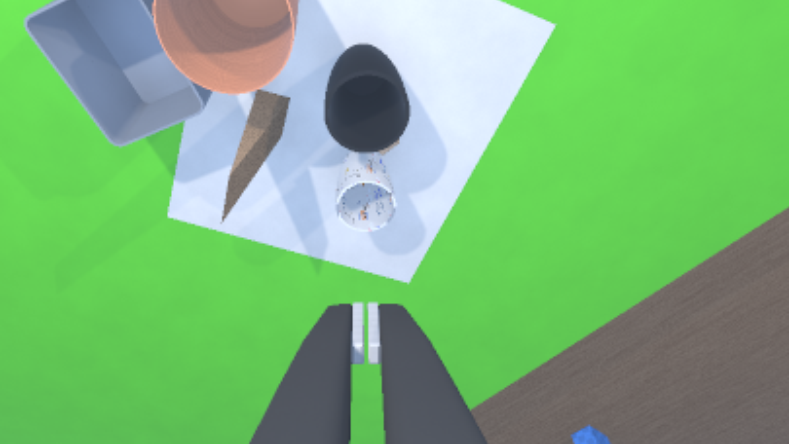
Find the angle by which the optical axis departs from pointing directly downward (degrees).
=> 35
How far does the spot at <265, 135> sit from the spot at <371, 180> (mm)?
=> 98
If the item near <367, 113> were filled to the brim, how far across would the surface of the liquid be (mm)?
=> 60
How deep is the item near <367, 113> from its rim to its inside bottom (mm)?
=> 95
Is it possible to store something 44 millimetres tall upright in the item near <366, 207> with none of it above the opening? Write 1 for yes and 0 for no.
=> 1
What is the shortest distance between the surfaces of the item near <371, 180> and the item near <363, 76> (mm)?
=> 34
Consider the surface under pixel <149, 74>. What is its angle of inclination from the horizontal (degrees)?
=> 0
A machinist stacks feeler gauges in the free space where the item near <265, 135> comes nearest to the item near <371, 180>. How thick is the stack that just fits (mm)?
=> 66
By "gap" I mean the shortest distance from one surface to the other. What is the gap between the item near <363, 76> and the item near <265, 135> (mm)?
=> 48
